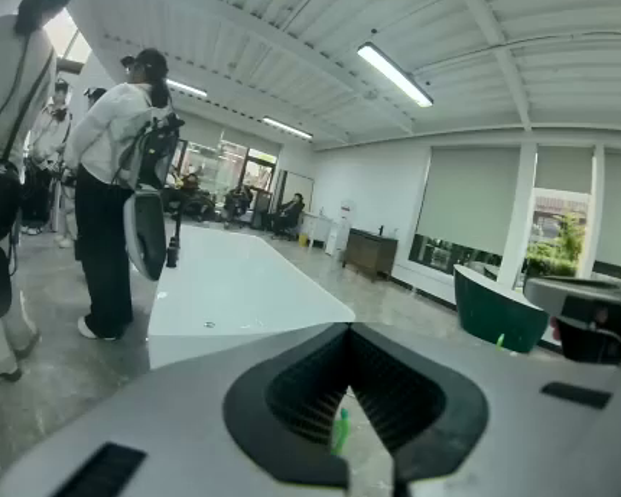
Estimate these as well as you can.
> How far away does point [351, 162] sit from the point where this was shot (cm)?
469.7 cm
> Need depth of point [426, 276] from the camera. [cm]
311.8 cm
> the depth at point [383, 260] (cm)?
350.7 cm
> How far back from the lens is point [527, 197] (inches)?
77.4 in
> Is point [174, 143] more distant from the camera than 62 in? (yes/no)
no
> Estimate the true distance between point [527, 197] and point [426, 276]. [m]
1.875 m
